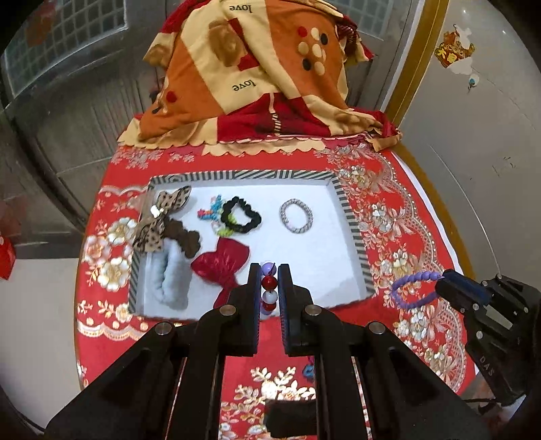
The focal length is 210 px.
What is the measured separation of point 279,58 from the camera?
40.6 cm

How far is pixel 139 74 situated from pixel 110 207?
482 millimetres

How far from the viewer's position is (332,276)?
0.968 ft

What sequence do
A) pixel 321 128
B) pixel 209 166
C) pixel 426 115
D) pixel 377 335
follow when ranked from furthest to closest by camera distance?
pixel 426 115 > pixel 321 128 > pixel 209 166 > pixel 377 335

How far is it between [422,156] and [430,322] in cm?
69.1

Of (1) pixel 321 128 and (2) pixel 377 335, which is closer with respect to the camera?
(2) pixel 377 335

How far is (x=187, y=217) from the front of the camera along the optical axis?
12.58 inches

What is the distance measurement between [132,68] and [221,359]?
0.765 metres

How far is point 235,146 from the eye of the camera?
42.2 cm

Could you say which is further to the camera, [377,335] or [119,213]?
[119,213]

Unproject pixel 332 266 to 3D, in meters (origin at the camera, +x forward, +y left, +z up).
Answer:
(0.303, -0.099, -0.069)

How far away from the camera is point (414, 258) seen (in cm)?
32.8

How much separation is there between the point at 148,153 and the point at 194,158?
12.3 centimetres

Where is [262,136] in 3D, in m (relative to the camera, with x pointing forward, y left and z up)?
(0.445, 0.012, 0.193)

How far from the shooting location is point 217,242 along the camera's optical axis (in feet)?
0.930

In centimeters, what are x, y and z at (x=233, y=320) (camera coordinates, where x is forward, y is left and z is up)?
(7.5, 1.4, -3.9)

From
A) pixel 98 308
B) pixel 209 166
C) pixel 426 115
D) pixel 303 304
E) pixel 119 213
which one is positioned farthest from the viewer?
pixel 426 115

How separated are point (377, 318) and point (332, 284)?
9.6 centimetres

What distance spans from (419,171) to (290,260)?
0.490 m

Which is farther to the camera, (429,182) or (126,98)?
(126,98)

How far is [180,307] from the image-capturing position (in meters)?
0.247

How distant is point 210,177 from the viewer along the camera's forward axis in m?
0.339

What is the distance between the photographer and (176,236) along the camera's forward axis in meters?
0.262
